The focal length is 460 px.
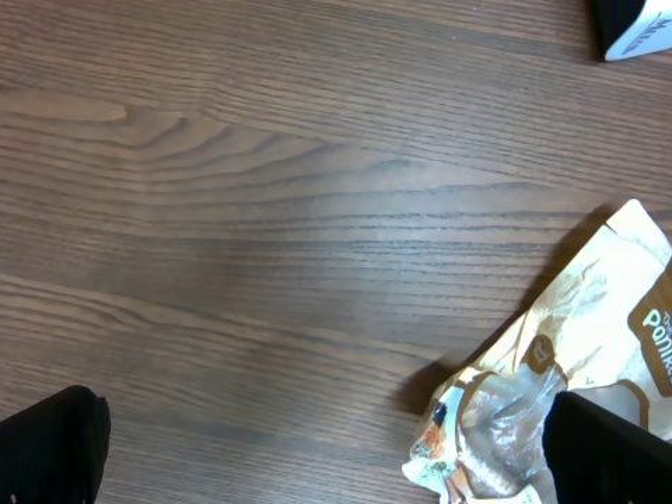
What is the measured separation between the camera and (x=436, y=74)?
0.983 feet

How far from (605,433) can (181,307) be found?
26.0 cm

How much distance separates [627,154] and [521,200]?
0.253ft

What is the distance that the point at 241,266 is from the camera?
0.295 metres

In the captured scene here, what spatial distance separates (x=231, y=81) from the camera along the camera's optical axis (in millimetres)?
294

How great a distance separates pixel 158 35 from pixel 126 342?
202 millimetres

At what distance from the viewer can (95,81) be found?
0.290m

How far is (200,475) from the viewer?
294 millimetres

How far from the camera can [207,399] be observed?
0.294 m

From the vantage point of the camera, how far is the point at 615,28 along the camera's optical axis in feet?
0.919

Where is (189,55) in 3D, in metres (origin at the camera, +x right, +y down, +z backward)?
(-0.096, -0.129, -0.292)

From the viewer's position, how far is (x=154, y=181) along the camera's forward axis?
292mm

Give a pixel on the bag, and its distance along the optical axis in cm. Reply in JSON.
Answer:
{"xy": [597, 349], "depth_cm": 29.6}

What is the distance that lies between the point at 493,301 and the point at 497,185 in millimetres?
76

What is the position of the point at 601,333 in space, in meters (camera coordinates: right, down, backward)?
(0.169, 0.052, -0.296)
